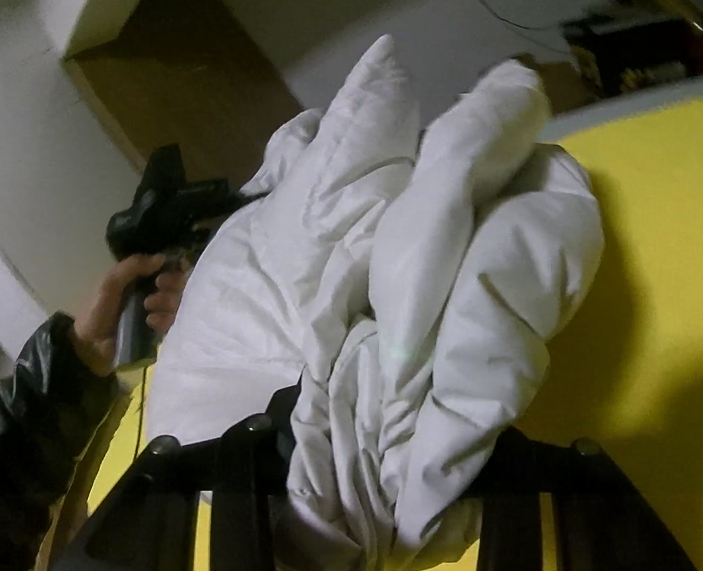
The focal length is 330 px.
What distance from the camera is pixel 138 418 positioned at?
0.545 meters

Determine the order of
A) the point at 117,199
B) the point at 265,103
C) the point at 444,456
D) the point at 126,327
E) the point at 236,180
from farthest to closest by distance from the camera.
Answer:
1. the point at 265,103
2. the point at 236,180
3. the point at 117,199
4. the point at 126,327
5. the point at 444,456

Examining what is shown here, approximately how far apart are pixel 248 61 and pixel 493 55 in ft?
4.350

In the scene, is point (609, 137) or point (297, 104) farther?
point (297, 104)

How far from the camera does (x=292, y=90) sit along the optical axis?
1.767 meters

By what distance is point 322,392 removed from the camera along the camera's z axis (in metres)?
0.086

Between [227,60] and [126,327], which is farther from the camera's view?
[227,60]

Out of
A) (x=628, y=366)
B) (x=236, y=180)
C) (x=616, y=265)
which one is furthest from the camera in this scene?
(x=236, y=180)

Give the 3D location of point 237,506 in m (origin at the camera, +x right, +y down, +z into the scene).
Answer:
(-0.025, 0.047, 0.056)

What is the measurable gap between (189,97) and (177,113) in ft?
0.416

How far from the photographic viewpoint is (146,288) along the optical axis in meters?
0.287

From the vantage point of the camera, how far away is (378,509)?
6.8 centimetres

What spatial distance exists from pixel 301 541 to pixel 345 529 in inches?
0.45

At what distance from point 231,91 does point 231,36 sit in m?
0.496

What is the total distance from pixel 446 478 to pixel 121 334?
0.316m

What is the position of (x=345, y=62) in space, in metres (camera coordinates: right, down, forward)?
(-0.053, -1.299, 1.600)

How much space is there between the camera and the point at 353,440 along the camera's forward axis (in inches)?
3.00

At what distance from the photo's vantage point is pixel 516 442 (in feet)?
0.239

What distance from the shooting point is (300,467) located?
0.071 metres

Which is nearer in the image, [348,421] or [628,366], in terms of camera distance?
[348,421]

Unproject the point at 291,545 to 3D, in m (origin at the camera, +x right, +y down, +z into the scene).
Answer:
(-0.016, 0.063, 0.061)

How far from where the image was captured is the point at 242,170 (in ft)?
4.200
